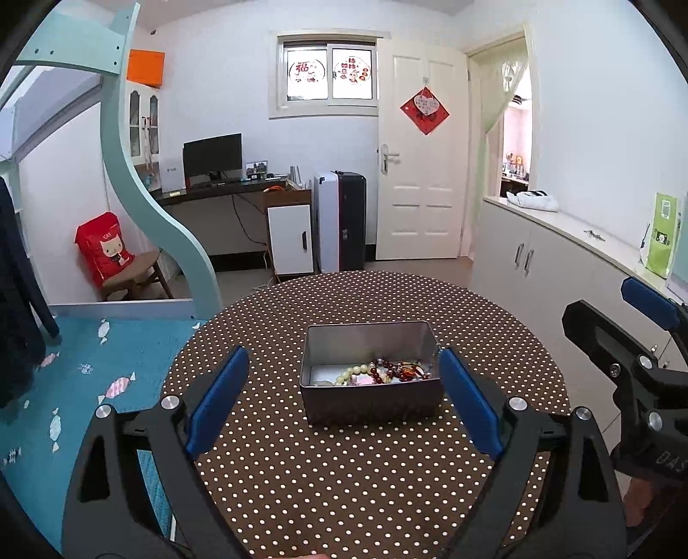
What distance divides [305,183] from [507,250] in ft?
5.209

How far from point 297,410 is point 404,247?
2184 millimetres

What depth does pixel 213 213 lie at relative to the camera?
2052mm

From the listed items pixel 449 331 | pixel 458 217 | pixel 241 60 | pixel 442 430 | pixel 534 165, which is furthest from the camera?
pixel 458 217

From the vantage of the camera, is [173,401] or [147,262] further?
[147,262]

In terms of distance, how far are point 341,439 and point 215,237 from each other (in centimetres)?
230.3

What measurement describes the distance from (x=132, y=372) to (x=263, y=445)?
2.233ft

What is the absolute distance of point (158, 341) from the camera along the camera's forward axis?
70.7 centimetres

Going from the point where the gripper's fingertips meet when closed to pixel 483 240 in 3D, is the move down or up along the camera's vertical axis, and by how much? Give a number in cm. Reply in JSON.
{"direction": "up", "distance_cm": 23.1}

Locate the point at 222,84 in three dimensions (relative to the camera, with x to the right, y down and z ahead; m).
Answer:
(-1.006, -1.583, 1.561)

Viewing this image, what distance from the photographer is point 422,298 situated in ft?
1.549

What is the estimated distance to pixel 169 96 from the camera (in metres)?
1.470

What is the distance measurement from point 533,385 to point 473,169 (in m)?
2.291

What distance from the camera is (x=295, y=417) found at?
10.04 inches

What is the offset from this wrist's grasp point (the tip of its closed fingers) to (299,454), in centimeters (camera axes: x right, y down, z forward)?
(-4.4, 13.9, 8.3)

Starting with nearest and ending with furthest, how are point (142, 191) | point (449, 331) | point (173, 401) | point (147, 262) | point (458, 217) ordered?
point (173, 401) < point (449, 331) < point (142, 191) < point (147, 262) < point (458, 217)

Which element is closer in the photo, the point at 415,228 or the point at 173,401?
the point at 173,401

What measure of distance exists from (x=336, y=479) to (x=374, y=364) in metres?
0.151

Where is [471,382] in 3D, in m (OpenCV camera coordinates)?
(0.046, 0.039, 0.083)

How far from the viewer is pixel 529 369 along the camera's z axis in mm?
290

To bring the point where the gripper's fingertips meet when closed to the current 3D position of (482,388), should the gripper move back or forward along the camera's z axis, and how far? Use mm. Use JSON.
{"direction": "back", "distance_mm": 52}

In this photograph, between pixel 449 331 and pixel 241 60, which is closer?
pixel 449 331

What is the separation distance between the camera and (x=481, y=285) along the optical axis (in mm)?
1313

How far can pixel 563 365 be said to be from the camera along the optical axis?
2.355 ft

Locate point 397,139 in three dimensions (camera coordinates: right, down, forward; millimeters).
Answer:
(429, -1106, 1896)

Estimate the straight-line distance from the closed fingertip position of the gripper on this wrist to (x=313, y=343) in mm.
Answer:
184

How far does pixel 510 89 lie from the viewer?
4.549 feet
